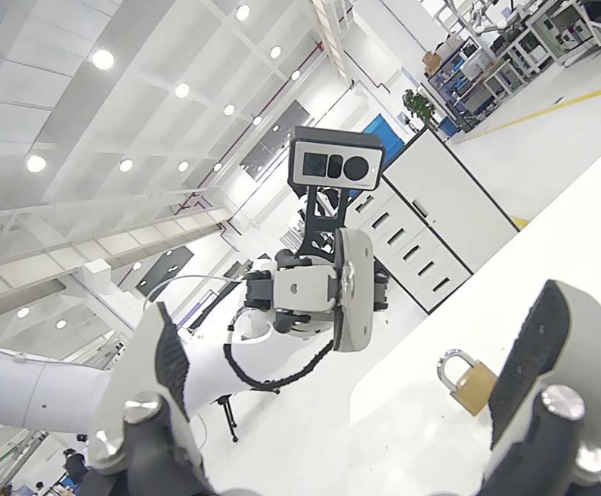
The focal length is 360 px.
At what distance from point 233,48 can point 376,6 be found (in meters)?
2.297

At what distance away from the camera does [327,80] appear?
22.941 feet

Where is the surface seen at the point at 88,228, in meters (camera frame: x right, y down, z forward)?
(-3.354, -0.309, 6.052)

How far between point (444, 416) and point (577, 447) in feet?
1.149

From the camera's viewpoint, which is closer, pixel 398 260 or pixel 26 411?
pixel 26 411

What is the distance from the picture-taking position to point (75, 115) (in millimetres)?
4676

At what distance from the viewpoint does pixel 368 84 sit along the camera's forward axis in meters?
6.889

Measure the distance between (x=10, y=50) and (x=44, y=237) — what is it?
286.1 cm

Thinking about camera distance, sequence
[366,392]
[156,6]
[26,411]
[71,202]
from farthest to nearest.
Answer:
1. [71,202]
2. [156,6]
3. [366,392]
4. [26,411]

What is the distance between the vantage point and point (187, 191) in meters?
7.250

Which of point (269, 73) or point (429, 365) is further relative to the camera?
point (269, 73)

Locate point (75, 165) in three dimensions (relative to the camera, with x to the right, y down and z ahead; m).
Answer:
(-2.965, -1.106, 5.095)

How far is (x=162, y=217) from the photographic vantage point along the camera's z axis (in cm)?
710.3

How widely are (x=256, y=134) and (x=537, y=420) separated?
7.377 metres

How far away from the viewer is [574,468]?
6.4cm

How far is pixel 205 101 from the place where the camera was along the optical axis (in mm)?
6102

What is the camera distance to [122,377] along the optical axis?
94 mm

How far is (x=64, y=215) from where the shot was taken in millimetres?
5534

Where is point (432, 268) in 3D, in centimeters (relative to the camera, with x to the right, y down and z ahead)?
(77.9, 11.7, 203.1)

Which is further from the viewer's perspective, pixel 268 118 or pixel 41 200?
pixel 268 118

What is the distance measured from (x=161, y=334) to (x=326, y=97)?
7.519 metres

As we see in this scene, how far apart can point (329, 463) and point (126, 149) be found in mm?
5427

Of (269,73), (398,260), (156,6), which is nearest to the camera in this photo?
(398,260)
